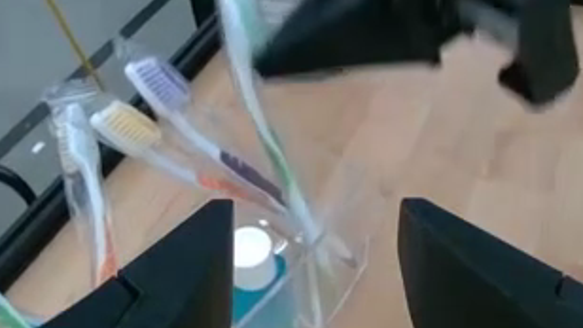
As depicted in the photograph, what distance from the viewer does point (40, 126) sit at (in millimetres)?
1823

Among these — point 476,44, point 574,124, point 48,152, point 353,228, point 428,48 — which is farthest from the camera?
point 48,152

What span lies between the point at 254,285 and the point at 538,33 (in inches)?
6.33

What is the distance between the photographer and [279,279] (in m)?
0.292

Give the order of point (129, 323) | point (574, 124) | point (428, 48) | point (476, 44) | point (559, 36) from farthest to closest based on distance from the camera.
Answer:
point (476, 44) → point (574, 124) → point (428, 48) → point (559, 36) → point (129, 323)

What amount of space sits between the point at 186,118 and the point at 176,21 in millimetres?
1946

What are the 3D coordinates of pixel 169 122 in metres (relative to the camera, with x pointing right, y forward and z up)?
(-0.057, 0.281, 0.020)

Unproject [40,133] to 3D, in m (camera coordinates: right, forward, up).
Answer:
(-0.757, 1.801, 0.092)

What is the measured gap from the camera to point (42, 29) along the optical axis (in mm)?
2222

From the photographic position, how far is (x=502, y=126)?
0.448 m

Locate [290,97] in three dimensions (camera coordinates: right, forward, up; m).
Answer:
(-0.002, 0.497, 0.054)

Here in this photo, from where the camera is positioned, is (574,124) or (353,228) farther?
(574,124)

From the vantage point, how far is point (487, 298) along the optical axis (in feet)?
0.249

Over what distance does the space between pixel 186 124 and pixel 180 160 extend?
0.062ft

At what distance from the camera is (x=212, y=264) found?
8.2 centimetres

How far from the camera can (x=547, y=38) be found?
0.208 m

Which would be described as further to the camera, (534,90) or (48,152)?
(48,152)

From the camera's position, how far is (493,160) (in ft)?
1.401

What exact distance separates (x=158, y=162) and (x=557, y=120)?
300 mm

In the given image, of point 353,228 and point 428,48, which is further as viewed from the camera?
point 353,228

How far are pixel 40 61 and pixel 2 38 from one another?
0.883 ft

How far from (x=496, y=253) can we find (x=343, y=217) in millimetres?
323

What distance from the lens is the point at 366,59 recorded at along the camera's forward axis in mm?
272
